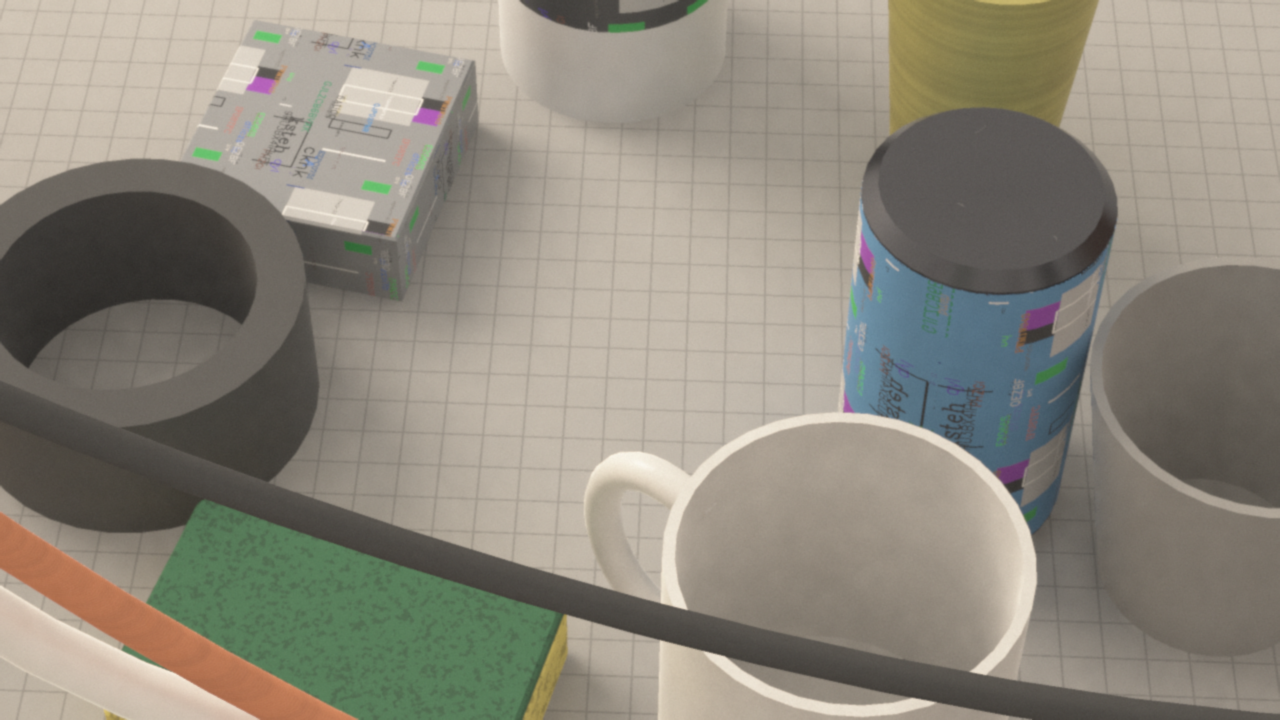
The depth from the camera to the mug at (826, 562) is 69.5 centimetres.
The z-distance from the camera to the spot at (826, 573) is 69.9 centimetres.
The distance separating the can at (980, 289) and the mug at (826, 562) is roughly 9.1 centimetres.
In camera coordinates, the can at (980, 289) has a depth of 65.2 centimetres.
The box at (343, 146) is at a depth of 80.8 centimetres.
